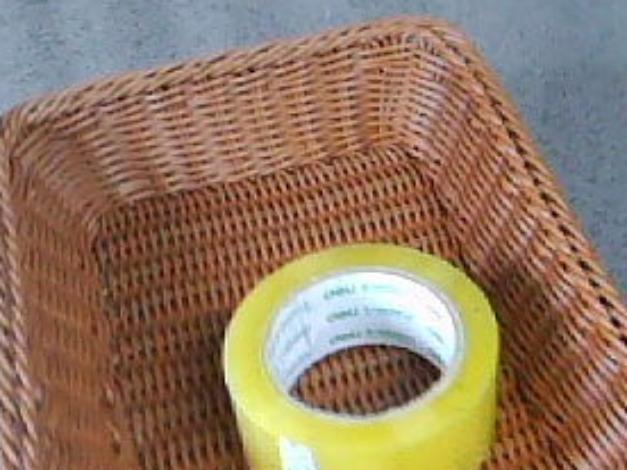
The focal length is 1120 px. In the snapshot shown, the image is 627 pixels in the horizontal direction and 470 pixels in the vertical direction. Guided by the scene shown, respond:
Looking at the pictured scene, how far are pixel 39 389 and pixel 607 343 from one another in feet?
0.722

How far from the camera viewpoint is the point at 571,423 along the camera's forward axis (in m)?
0.445

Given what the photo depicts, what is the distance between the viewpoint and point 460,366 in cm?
42.2

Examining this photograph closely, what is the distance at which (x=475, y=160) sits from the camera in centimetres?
53.1

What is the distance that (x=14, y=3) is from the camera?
0.727 meters

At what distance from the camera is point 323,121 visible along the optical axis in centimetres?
57.7

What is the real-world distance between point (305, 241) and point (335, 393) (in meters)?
0.092

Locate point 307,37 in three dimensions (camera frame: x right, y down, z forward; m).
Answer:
(-0.002, -0.098, 0.567)

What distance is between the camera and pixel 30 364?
0.449m

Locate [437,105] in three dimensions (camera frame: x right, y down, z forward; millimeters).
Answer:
(62, -65, 563)

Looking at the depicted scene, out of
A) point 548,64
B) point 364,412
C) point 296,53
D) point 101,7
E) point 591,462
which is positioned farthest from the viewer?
point 101,7

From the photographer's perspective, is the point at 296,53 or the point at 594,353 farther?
the point at 296,53

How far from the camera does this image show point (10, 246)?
1.602 feet

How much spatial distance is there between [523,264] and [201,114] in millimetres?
182

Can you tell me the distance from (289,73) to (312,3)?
0.154m

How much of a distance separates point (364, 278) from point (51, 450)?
13.7 cm

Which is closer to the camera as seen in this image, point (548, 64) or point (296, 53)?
point (296, 53)

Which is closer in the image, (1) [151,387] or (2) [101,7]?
(1) [151,387]

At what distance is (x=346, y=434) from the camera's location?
40.5 cm

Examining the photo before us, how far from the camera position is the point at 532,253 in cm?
48.1

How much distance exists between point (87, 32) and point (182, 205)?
0.587ft

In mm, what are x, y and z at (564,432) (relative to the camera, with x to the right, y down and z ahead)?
(102, 81, 447)

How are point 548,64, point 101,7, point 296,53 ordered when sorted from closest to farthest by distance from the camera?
point 296,53
point 548,64
point 101,7
